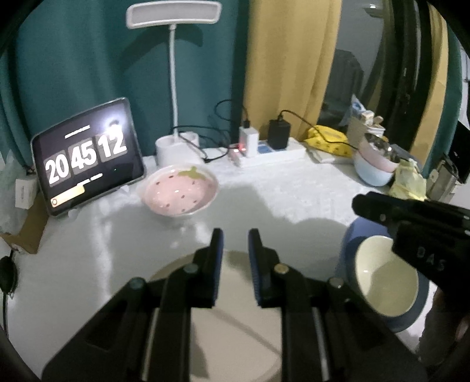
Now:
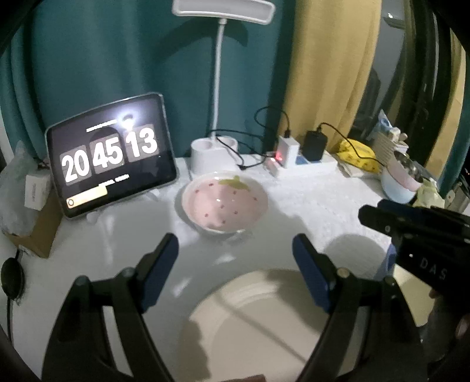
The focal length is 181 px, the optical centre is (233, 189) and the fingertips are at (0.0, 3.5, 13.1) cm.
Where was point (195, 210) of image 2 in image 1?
[156, 201]
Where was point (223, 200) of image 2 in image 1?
[183, 191]
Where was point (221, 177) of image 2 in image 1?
[179, 169]
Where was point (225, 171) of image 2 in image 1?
[185, 163]
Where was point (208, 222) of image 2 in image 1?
[169, 211]
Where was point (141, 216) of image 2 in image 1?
[113, 209]
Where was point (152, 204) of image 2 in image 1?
[123, 198]
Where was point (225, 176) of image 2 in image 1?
[183, 168]
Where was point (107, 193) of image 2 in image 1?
[84, 191]
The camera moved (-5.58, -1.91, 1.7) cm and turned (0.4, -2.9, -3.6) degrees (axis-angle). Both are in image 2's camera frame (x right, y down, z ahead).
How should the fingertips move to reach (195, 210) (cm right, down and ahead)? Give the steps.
In image 1: (156, 201)
Lens distortion: too large to triangulate
Estimated depth ≈ 26.8 cm
Right of the camera ≈ -5.8 cm
Down from the camera ≈ 3.1 cm
Offset = (right, down, depth) − fingertips = (-5.8, 3.1, 26.8) − (0.0, 3.5, 13.1) = (-5.8, -0.4, 13.7) cm
Between the fingers? no
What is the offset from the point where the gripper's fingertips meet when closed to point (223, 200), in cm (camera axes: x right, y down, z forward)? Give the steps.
In image 1: (183, 191)
Lens distortion: small
With the camera's turn undone = (183, 191) rotated by (-0.4, 2.9, 3.6) degrees = (193, 189)
Parallax in x = 193 − 223 = -30 px
Pixels from centre = 193 − 233 = -40 px
Depth = (focal length × move right − pixels from centre × move ahead) / parallax = (181 × (-5.58) − (-40) × 1.7) / (-30) = (-1009.98 − (-68)) / (-30) = -941.98 / (-30) = 31.4 cm
Right of the camera ≈ -1.9 cm
Down from the camera ≈ 1.9 cm
Offset = (right, down, depth) − fingertips = (-1.9, 1.9, 31.4) − (0.0, 3.5, 13.1) = (-1.9, -1.6, 18.3) cm
Between the fingers? no
